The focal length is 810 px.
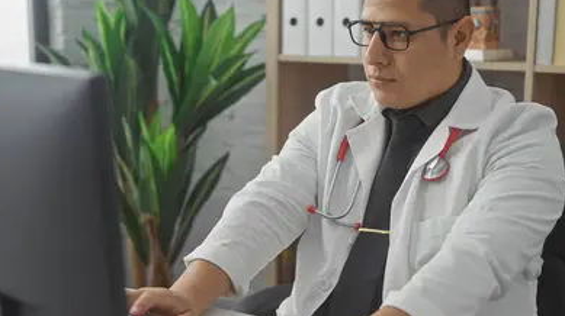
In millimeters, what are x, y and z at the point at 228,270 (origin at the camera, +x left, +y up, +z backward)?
(95, -200, -1437)

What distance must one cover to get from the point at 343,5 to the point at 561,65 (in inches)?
25.6

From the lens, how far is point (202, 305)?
51.1 inches

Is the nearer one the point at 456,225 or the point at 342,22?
the point at 456,225

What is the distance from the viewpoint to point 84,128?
2.26ft

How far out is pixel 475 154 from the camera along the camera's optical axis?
1.47 metres

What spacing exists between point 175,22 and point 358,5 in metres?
1.07

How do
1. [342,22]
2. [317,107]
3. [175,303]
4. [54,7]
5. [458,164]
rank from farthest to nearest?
[54,7]
[342,22]
[317,107]
[458,164]
[175,303]

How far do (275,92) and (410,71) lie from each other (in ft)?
3.58

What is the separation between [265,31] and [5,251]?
209 cm

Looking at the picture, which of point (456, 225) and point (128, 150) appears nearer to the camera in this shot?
point (456, 225)

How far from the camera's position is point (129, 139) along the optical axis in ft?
8.36

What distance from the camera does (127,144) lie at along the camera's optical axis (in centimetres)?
254

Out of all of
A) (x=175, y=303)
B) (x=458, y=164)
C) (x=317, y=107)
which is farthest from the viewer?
(x=317, y=107)

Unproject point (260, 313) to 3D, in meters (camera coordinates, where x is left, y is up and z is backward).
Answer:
(0.04, -0.29, -1.48)

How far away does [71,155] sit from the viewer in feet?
2.29

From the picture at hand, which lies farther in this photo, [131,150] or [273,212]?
[131,150]

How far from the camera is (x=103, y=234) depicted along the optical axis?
27.4 inches

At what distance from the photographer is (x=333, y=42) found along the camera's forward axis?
8.05 feet

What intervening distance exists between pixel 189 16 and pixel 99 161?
1.83 meters

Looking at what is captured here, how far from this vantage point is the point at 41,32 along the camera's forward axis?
3166mm

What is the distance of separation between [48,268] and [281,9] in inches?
74.0

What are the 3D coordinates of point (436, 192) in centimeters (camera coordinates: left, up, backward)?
(-28, -6, -149)
